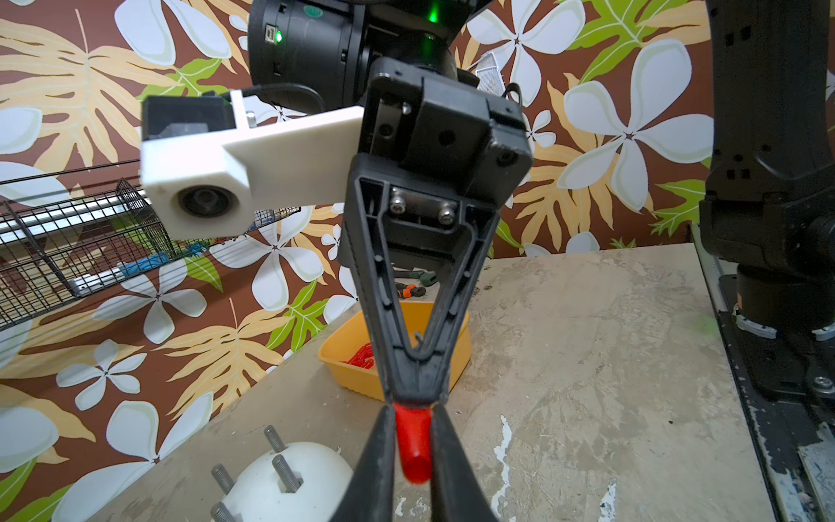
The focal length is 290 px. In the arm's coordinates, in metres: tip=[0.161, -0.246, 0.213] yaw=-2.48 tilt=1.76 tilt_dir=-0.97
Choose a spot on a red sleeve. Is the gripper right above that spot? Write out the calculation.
Red sleeve: pixel (413, 446)
Going straight down, the gripper lands at: (415, 422)
Offset right in the image ≈ 0.001 m
Offset up in the image ≈ -0.013 m
Image right, in the arm's axes = (cos(yaw), sin(yaw)) = (cos(-2.48), sin(-2.48)) = (-0.789, -0.614)
Image up, in the arm's axes = (-sin(yaw), cos(yaw)) = (0.614, -0.789)
Move = offset right × image right + offset up × image up = 0.001 × (-0.789, -0.614) + (-0.013) × (0.614, -0.789) = (-0.009, 0.010) m
New position = tip + move = (0.161, -0.246) + (-0.009, 0.010) = (0.152, -0.236) m
Length of the move = √((-0.009)² + 0.010²) = 0.013 m
Lined up (within 0.02 m)? 0.013 < 0.02, so yes
